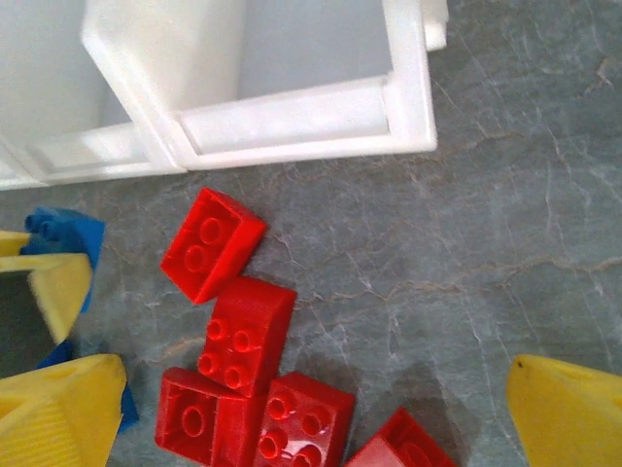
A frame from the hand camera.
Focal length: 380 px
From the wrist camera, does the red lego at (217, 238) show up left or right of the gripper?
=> Left
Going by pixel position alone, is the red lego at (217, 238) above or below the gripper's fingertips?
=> Above
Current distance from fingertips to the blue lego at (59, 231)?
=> Around 0.156 meters
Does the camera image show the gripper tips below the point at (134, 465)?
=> No
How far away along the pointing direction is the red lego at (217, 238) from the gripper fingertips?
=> Around 0.091 meters
